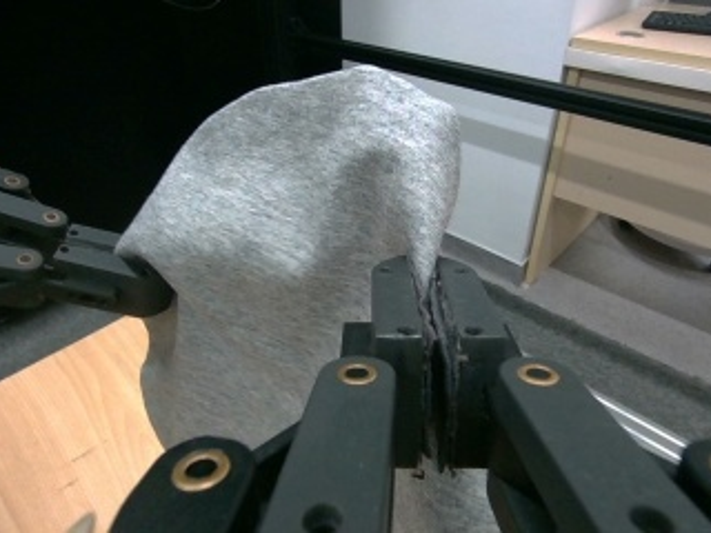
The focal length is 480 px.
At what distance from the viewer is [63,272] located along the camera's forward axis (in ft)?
0.561

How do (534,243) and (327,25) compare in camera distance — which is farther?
(534,243)

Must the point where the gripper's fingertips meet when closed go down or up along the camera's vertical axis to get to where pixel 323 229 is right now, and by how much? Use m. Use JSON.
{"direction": "up", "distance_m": 0.020}

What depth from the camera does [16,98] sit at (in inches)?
43.31

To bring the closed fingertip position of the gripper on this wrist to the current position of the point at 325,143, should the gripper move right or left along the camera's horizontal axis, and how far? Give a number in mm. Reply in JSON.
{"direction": "left", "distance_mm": 23}

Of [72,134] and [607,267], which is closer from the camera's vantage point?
[72,134]

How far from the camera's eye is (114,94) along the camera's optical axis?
1257 mm

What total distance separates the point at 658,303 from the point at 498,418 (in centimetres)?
159.6

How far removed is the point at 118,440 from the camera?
442 mm

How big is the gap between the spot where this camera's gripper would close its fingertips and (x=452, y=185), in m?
0.040

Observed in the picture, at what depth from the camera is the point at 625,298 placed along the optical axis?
4.663 ft

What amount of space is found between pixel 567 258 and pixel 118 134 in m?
1.418

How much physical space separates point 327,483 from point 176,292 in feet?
0.495

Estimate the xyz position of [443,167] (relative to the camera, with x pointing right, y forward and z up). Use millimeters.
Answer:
(24, 130, 27)

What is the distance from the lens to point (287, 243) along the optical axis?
15.4 centimetres

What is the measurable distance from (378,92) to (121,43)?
132.5 cm

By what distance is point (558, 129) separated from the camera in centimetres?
122.4

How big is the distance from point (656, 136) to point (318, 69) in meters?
0.861

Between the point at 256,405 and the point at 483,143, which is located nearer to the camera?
the point at 256,405

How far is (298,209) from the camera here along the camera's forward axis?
15.3 cm

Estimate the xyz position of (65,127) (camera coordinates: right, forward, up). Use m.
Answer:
(-0.707, 1.204, 0.339)

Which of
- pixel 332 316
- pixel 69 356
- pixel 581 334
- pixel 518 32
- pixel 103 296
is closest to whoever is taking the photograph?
pixel 332 316

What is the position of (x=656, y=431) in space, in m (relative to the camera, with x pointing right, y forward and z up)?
(0.686, 1.059, -0.378)

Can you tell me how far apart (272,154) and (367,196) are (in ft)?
0.148

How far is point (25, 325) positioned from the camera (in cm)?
146.8

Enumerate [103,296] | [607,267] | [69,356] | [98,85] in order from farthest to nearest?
1. [607,267]
2. [98,85]
3. [69,356]
4. [103,296]

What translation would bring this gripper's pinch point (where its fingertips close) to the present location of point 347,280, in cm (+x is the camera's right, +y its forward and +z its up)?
(-1.7, 3.4, 0.4)
